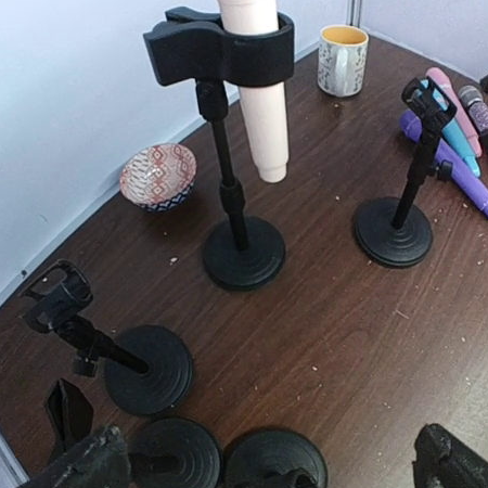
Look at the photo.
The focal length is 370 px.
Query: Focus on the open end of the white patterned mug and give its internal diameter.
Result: ~3in.
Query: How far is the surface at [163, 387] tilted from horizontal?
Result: ~3 degrees.
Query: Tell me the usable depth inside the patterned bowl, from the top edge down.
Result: ~2in.
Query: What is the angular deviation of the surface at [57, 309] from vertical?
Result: ~25 degrees.
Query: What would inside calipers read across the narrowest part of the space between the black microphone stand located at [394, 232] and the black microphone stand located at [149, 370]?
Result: ~10in.
